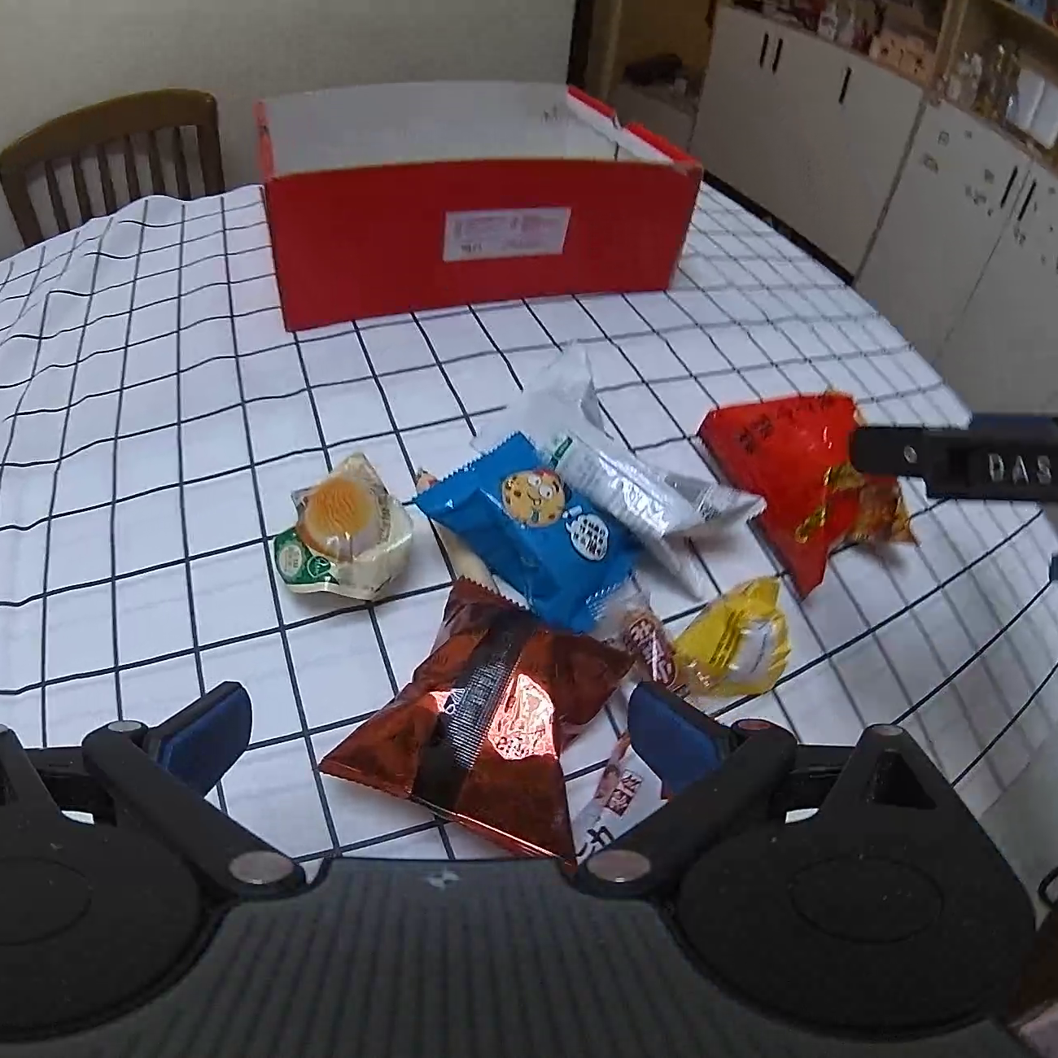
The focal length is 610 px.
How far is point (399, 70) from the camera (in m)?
0.943
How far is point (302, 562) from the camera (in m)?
0.237
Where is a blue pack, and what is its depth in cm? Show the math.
Pixel: (535, 531)
Endpoints: (465, 466), (606, 593)
Size in the image = √((606 - 465)² + (593 - 466)²) = 190 px
Physical size ≈ 7.7 cm
Distance from the camera = focal length × physical size / size in the image = 610 × 7.7 / 190 = 24.7 cm
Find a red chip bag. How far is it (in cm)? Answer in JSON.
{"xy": [784, 449], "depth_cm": 25.5}
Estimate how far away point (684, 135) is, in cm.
208.4
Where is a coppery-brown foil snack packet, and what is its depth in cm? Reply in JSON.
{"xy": [472, 740], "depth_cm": 17.8}
